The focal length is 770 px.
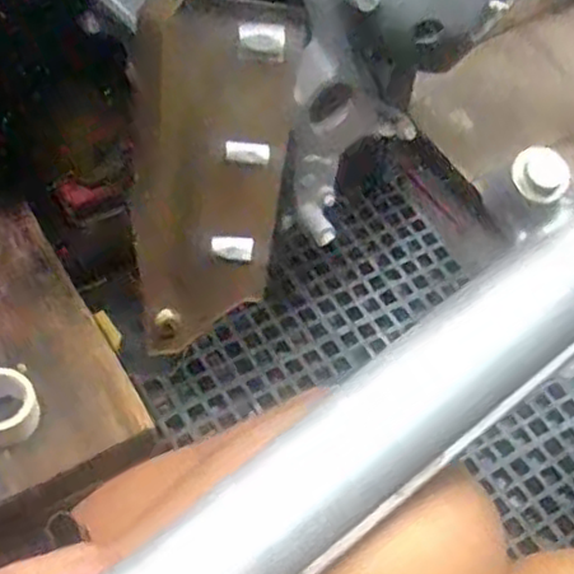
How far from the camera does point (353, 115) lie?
0.803 metres

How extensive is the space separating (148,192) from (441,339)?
0.534 metres

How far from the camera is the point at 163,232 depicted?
74.0cm

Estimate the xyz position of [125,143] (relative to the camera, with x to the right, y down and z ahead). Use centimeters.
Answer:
(-14.6, -12.8, 70.3)

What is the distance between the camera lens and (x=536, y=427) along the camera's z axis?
84.8cm

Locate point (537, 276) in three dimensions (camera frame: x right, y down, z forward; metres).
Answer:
(0.078, -0.003, 0.242)

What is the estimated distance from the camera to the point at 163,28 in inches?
24.74

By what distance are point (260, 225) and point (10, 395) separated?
27.5cm

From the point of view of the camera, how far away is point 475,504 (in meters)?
0.256

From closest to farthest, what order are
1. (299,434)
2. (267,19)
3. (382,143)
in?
(299,434)
(267,19)
(382,143)

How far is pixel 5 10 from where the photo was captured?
0.596 metres

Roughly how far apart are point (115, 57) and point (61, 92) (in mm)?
55

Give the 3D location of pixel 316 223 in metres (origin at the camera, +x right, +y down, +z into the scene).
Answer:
(0.031, -0.067, 0.842)

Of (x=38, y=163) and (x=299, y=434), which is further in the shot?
(x=38, y=163)

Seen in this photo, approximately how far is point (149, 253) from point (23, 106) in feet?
0.569

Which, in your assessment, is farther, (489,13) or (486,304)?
(489,13)

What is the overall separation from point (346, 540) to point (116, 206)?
56.5 cm

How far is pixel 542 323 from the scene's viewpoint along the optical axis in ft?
0.786

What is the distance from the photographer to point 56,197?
71.8 cm

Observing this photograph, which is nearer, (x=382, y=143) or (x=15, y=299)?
(x=15, y=299)

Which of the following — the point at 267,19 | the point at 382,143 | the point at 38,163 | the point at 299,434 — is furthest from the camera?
the point at 382,143

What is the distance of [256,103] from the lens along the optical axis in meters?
0.677

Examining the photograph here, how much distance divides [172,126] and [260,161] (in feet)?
0.292
